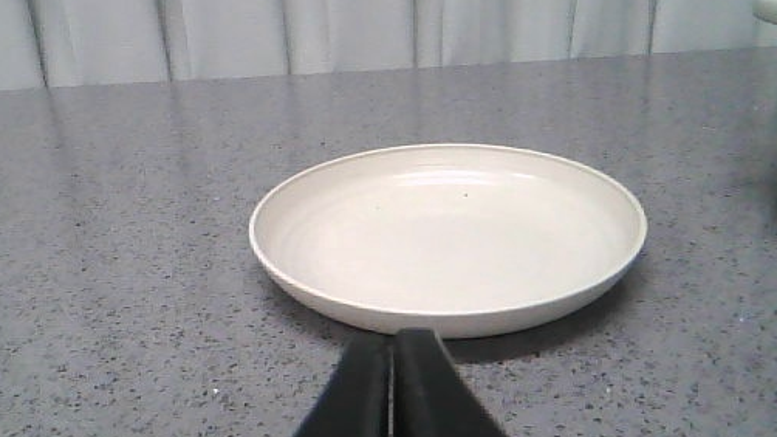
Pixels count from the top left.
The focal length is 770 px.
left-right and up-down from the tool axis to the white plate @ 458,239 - right 4.3 cm and down 10.2 cm
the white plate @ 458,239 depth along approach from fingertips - 26.9 cm
